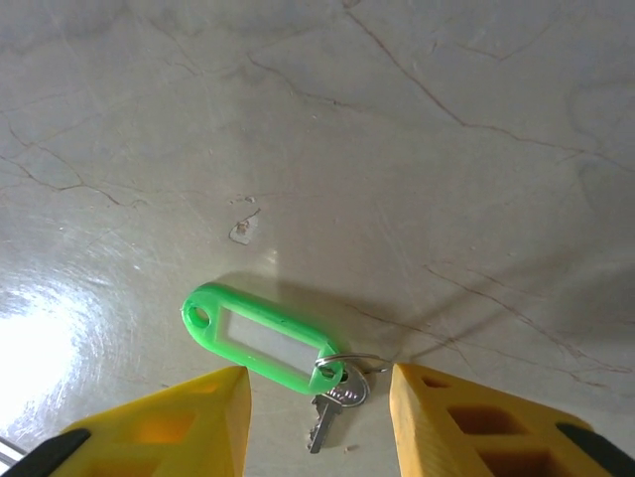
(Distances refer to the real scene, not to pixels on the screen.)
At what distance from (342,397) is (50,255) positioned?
0.329ft

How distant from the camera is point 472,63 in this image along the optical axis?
6.9cm

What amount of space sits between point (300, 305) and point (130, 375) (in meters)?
0.076

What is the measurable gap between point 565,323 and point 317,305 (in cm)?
5.6

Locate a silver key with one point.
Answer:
[332, 407]

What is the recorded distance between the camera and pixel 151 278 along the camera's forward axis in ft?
0.372

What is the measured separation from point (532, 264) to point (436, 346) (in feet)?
0.098

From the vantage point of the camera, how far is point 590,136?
0.224 feet

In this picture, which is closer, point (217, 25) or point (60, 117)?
point (217, 25)

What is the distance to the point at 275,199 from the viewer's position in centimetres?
9.1

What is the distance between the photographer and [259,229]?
0.314 feet

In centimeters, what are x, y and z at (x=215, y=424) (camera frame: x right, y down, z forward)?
(-1.7, 3.2, 6.7)

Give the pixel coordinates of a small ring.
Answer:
[349,363]

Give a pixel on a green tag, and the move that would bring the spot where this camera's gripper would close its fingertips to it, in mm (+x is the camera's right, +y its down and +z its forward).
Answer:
(263,341), offset (-15, -7, 16)

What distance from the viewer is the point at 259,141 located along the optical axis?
86 millimetres

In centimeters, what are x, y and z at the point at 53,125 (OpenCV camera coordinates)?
(-6.8, -3.0, 10.1)

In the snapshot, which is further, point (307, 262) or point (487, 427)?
point (307, 262)

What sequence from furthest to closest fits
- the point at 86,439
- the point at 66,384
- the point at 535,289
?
the point at 66,384 > the point at 535,289 > the point at 86,439

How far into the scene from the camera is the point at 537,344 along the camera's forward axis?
87mm

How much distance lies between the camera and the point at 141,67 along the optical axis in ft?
0.286
